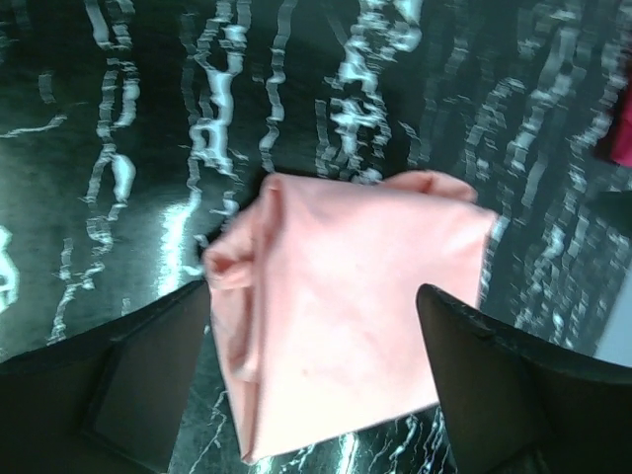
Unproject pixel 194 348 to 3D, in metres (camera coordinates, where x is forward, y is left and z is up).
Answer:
(0.128, 0.041, -0.036)

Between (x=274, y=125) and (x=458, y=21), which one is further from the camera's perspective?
(x=458, y=21)

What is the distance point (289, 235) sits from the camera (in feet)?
0.823

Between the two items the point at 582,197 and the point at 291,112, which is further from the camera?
the point at 582,197

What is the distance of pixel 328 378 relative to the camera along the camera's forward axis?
30.2cm

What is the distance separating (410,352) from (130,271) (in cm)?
23.4

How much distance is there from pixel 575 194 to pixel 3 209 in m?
0.565

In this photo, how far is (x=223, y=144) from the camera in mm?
250

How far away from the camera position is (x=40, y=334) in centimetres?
22.9

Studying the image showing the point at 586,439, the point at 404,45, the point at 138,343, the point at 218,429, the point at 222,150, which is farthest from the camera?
the point at 218,429

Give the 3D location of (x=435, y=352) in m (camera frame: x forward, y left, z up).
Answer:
(0.124, -0.038, -0.036)

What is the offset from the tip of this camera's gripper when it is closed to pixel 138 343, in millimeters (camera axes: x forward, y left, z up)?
(-62, 39, -4)

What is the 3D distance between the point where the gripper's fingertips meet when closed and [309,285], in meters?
0.121

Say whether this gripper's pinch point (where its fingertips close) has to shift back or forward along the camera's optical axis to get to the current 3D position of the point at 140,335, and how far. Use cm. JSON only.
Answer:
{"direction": "back", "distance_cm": 6.0}

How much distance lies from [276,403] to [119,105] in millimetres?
226

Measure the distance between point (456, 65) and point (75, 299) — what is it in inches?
13.28

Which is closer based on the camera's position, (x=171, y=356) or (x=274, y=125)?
(x=171, y=356)

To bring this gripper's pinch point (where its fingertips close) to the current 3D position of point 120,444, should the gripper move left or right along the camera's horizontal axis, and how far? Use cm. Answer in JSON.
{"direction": "left", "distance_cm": 4.0}

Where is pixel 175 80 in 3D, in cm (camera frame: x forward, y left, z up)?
(22.5, 8.4, 9.4)

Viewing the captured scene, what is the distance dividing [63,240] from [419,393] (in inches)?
12.52

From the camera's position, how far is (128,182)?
229 mm

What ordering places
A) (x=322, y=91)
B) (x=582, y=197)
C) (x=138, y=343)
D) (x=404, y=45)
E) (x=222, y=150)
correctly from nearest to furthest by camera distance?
(x=138, y=343)
(x=222, y=150)
(x=322, y=91)
(x=404, y=45)
(x=582, y=197)

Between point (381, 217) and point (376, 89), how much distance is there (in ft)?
0.324

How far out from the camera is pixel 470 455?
0.316 feet

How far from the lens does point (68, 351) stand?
76 millimetres

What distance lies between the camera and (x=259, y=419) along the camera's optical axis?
0.946 ft

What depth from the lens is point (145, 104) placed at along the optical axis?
221 millimetres
